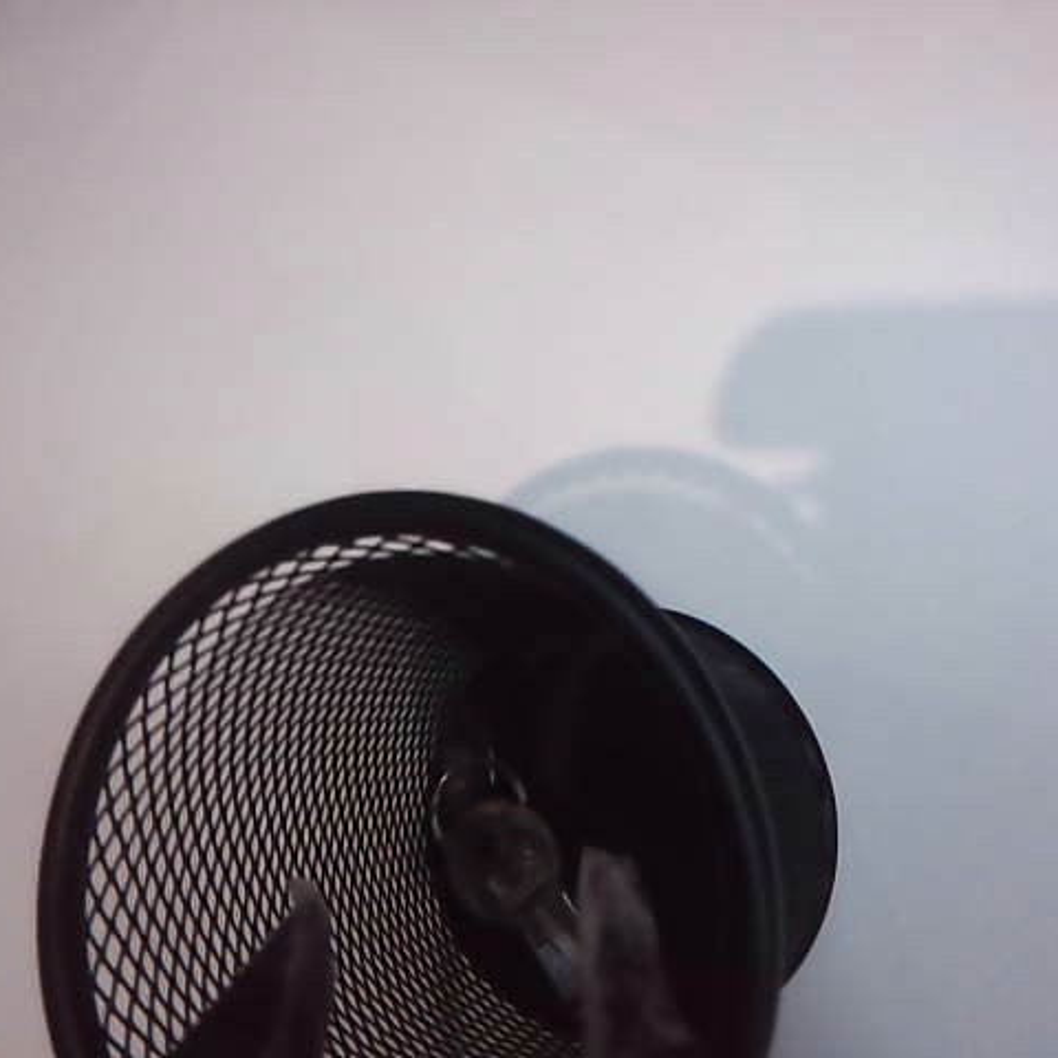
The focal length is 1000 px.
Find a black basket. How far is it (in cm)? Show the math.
Location: (322, 770)
Edges: (60, 774), (827, 774)
Size in the image = 827 - 60 = 767 px
Real size ≈ 12.9 cm
Distance = focal length × real size / size in the image = 1000 × 12.9 / 767 = 16.8 cm
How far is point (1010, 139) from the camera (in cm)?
19.9
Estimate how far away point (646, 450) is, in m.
0.215
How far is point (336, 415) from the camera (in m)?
0.247
